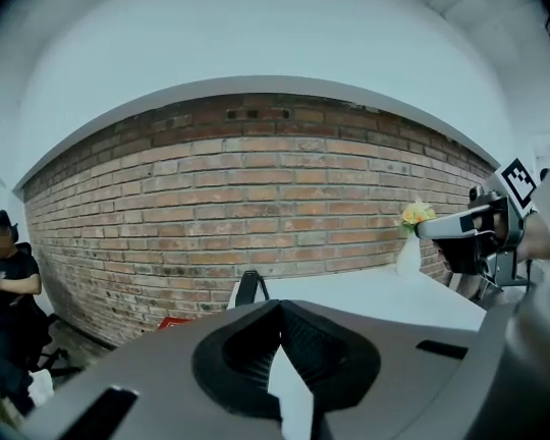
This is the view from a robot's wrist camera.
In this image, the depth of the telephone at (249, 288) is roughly 17.4 in.
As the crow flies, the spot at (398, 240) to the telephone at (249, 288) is 27.1 in.
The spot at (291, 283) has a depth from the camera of 21.6 in.
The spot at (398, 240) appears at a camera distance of 23.6 in.
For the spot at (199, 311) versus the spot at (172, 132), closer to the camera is the spot at (172, 132).
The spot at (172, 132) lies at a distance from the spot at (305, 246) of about 26.0 in.
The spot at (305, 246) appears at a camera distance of 22.5 in.
